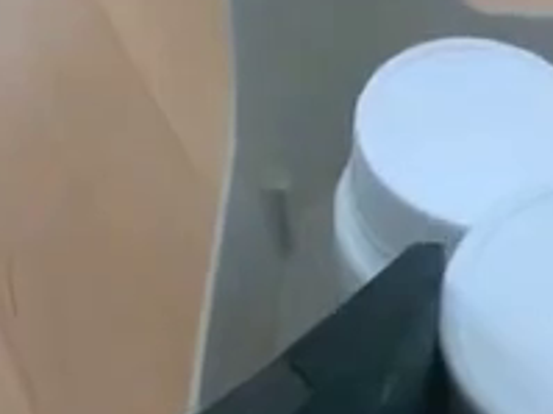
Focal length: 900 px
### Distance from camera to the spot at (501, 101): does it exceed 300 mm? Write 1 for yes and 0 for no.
0

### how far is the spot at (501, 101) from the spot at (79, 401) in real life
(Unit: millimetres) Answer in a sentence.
The spot at (79, 401) and the spot at (501, 101) are 101 mm apart.

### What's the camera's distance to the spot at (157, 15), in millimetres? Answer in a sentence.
From the lens, the spot at (157, 15) is about 253 mm away.

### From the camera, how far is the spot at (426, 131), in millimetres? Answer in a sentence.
The spot at (426, 131) lies at roughly 129 mm from the camera.

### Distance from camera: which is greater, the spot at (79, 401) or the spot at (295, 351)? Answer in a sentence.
Of the pair the spot at (79, 401) and the spot at (295, 351), the one farther out is the spot at (79, 401).

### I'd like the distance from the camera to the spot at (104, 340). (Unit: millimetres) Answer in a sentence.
In camera coordinates, the spot at (104, 340) has a depth of 194 mm.

